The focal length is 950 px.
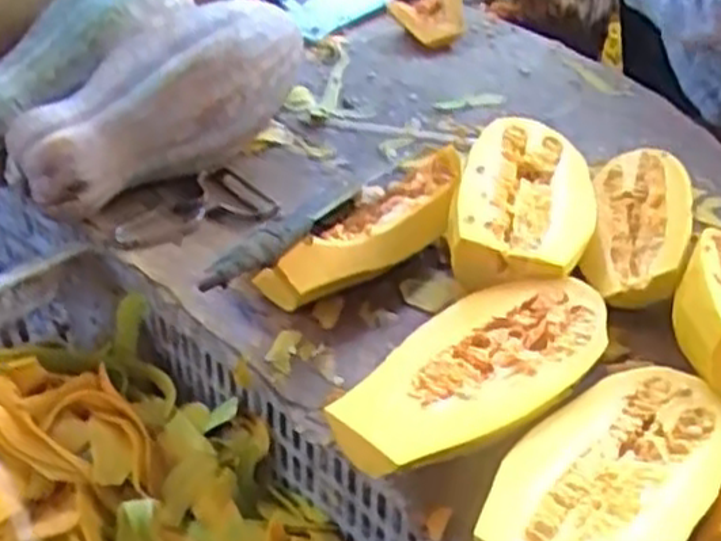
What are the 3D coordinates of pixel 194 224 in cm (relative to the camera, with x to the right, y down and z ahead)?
(-15.1, -4.2, 86.8)

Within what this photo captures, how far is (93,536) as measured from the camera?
0.748 meters

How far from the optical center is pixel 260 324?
76.9cm

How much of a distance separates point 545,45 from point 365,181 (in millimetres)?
339

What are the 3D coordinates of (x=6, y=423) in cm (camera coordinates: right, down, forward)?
(-28.1, 12.2, 75.7)

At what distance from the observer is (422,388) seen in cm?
64.7

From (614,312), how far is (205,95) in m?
0.399

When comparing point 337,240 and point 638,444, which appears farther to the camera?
point 337,240

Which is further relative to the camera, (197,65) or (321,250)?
(197,65)

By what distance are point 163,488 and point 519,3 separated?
31.34 inches

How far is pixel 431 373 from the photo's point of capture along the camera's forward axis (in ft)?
2.172

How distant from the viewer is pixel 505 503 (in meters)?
0.566

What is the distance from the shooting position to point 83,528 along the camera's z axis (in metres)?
0.746

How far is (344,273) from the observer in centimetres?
73.3

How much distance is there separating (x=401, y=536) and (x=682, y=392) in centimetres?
22.8

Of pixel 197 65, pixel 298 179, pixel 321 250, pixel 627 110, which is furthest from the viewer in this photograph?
pixel 627 110

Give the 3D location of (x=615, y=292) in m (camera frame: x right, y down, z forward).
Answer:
(0.209, 0.018, 0.768)

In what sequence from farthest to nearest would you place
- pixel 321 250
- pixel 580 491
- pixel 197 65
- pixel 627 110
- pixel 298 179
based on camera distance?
pixel 627 110 → pixel 298 179 → pixel 197 65 → pixel 321 250 → pixel 580 491

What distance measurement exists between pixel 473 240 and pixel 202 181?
29.6 centimetres

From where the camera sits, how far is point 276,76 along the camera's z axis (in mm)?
870

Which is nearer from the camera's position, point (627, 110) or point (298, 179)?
point (298, 179)

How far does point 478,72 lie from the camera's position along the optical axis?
42.74 inches

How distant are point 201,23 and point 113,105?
10.7 centimetres
